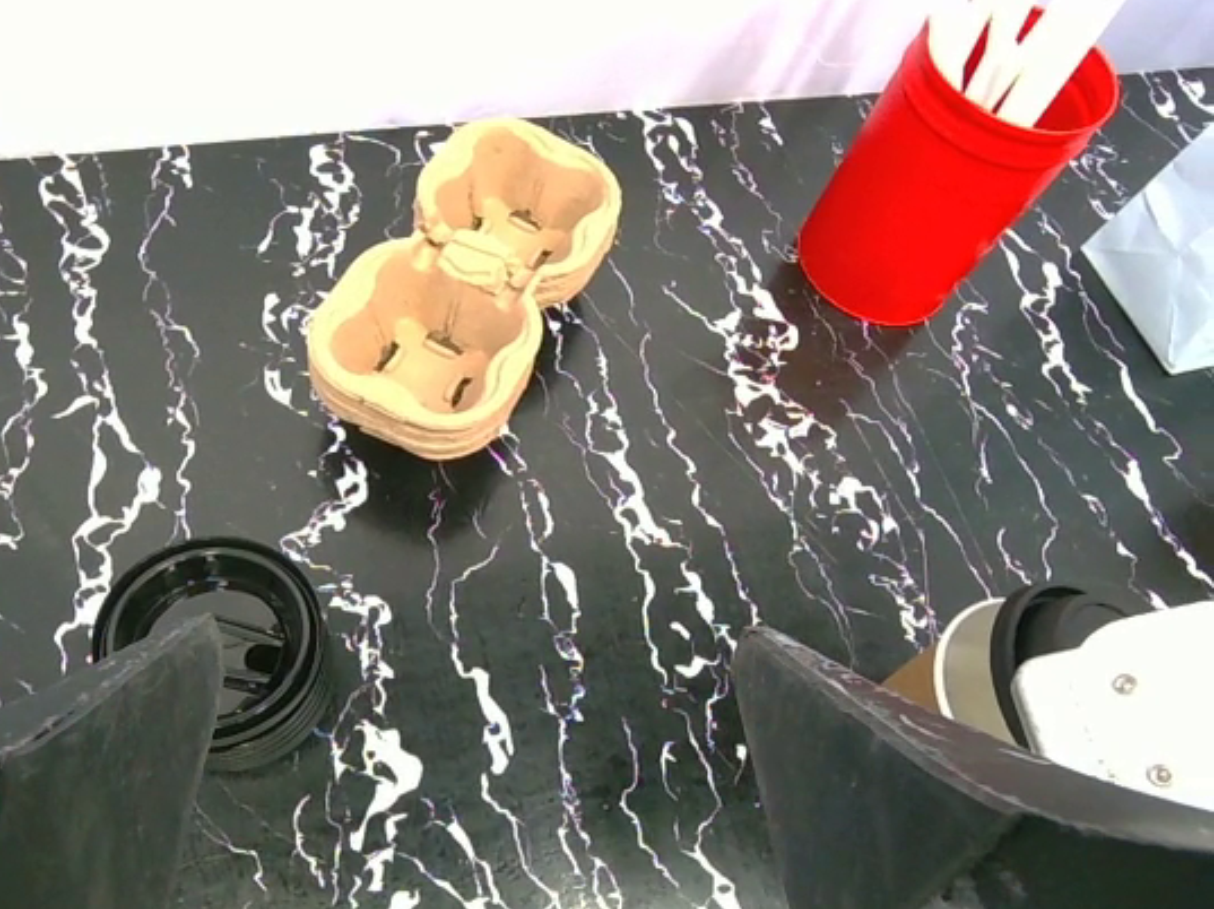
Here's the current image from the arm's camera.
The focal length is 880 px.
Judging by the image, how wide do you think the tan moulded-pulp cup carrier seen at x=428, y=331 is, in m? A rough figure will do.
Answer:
0.09 m.
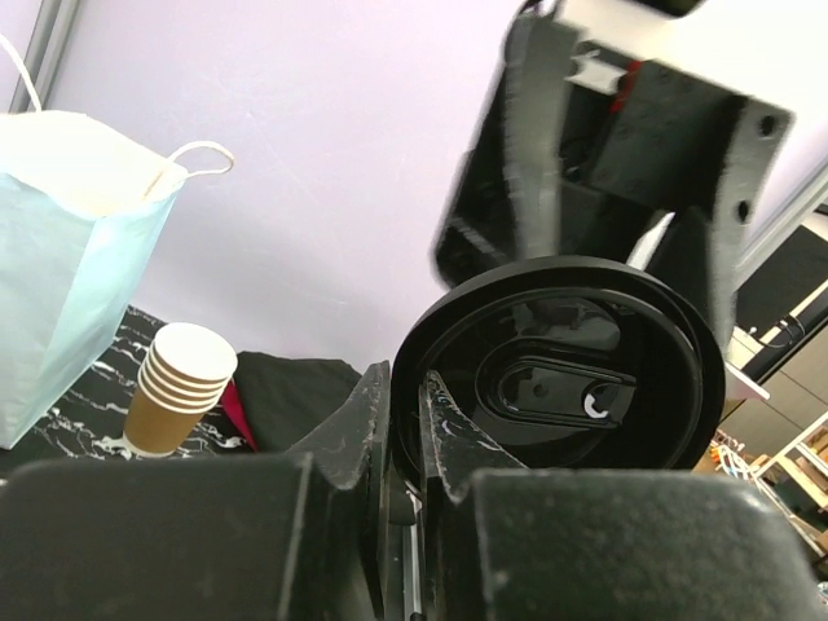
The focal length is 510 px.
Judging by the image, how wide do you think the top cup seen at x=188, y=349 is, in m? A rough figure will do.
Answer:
0.09 m.
